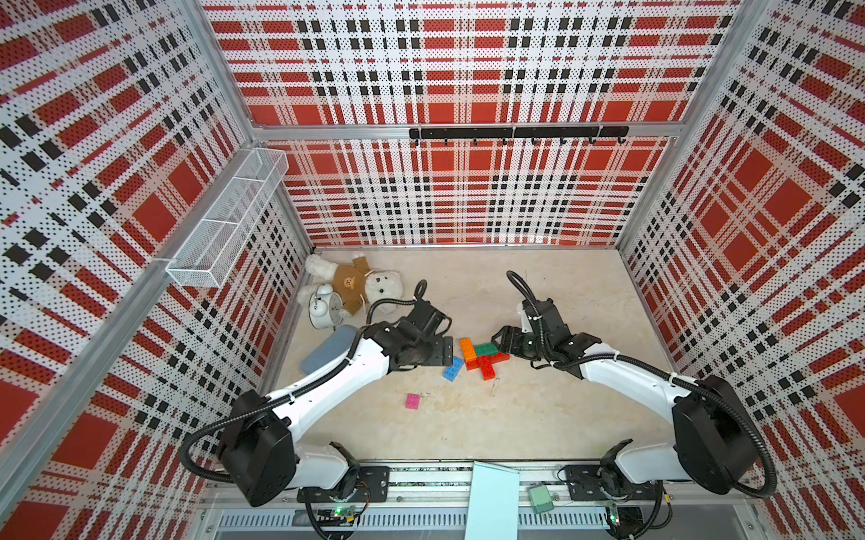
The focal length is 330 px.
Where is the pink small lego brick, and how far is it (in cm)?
(412, 400), 86.2 cm
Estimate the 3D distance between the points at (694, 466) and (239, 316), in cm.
100.2
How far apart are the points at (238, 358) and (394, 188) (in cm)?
66.8
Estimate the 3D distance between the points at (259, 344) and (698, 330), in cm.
124.0
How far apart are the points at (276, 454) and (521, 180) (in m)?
0.965
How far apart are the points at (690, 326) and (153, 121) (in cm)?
134.7
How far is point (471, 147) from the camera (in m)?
0.980
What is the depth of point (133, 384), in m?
0.586
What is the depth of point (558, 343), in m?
0.675
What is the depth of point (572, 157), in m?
1.005
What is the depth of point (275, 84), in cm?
83.2
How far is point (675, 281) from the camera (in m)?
0.990
